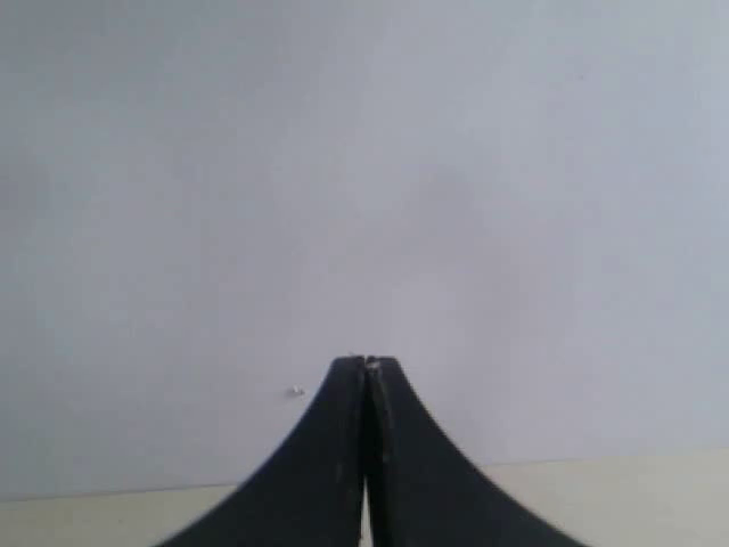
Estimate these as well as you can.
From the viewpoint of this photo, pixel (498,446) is 762 mm away.
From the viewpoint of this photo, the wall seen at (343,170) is 570 mm away.
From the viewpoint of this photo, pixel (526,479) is 761 mm away.
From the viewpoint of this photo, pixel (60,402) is 593 mm away.
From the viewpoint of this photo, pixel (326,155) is 560 mm away.
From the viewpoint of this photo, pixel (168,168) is 530 mm away.
